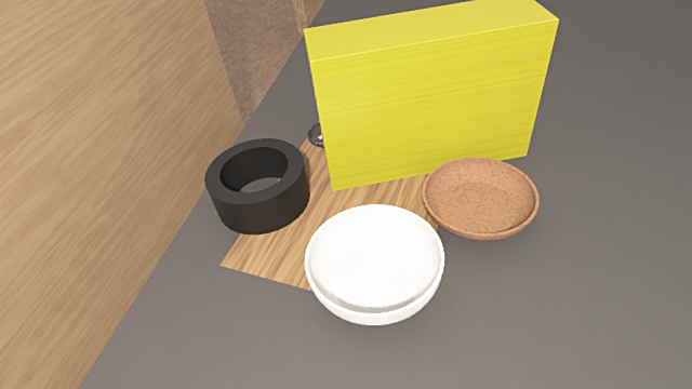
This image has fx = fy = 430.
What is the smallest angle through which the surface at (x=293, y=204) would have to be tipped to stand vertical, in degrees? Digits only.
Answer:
0
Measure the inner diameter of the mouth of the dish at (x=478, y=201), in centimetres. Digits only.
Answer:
10.9
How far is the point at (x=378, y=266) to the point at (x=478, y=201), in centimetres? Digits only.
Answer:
13.7
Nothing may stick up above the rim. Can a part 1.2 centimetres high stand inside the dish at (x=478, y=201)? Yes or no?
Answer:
yes
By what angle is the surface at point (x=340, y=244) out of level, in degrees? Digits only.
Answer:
50
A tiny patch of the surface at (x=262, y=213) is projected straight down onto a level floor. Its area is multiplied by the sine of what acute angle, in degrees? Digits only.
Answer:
0
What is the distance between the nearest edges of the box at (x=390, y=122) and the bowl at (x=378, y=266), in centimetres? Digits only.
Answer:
7.3
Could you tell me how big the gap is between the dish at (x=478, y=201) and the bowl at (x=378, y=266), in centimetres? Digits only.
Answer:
2.4
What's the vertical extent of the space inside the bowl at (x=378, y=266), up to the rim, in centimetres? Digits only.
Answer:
3.6
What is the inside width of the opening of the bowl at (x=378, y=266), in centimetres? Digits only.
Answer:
11.6
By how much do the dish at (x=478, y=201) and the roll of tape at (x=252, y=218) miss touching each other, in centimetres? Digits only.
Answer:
12.7
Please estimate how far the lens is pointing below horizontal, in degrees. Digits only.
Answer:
44
